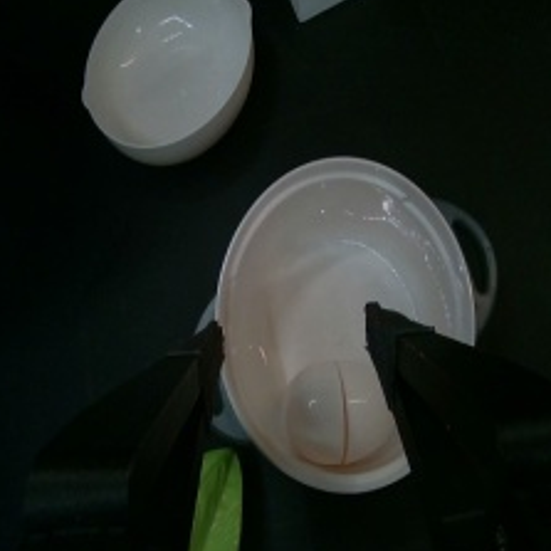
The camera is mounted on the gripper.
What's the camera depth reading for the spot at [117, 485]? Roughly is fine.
7 cm
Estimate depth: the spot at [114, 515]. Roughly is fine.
7 cm
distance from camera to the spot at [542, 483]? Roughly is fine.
7 cm
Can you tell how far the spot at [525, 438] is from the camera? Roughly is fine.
7 cm
